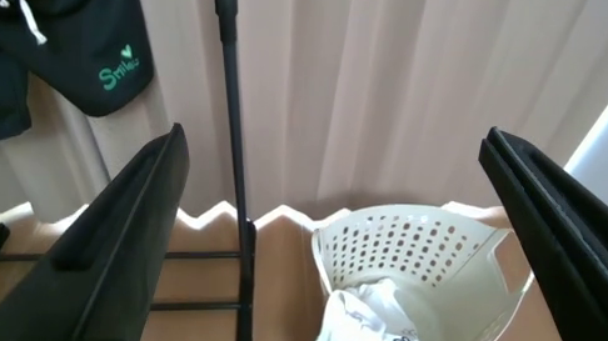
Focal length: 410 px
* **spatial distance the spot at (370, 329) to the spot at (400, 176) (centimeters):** 59.8
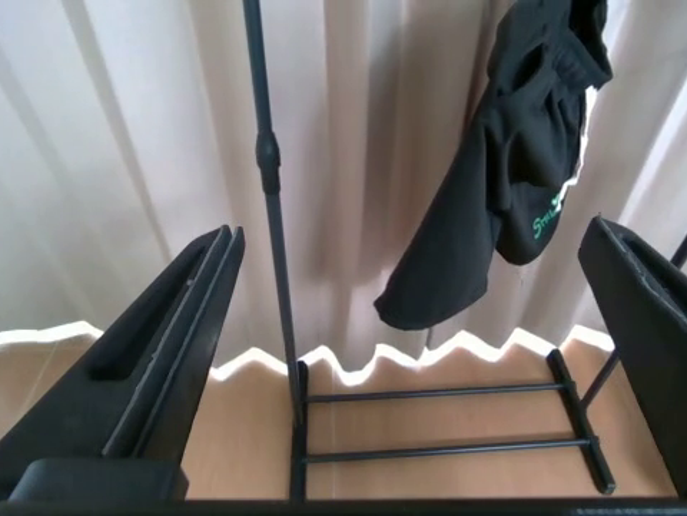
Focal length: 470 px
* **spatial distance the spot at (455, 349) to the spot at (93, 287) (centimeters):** 103.2
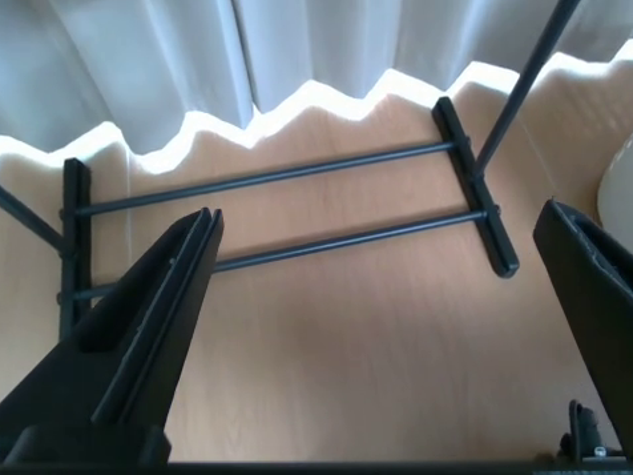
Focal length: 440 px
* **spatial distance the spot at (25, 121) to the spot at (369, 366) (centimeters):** 75.4
